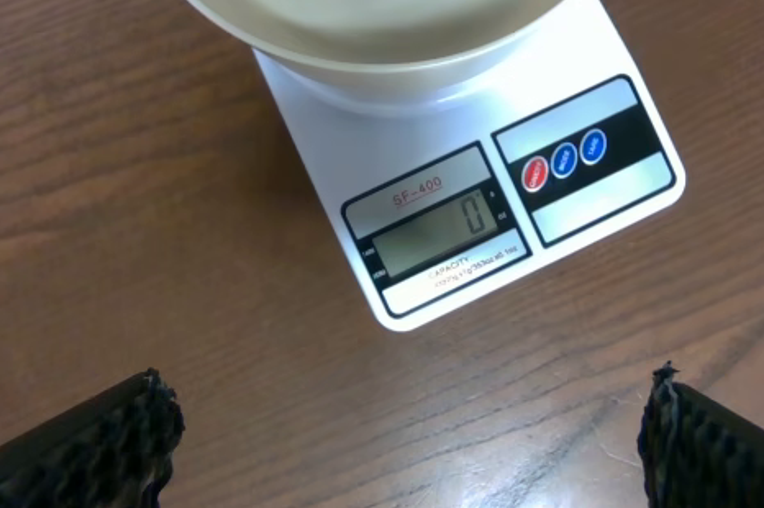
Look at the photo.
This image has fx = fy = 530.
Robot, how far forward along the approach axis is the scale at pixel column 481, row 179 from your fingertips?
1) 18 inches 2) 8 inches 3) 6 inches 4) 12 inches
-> 3
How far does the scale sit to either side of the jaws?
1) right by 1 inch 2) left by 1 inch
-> 1
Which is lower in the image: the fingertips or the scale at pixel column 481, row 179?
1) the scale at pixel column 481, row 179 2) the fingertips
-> 2
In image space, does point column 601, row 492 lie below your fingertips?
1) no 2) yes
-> 2
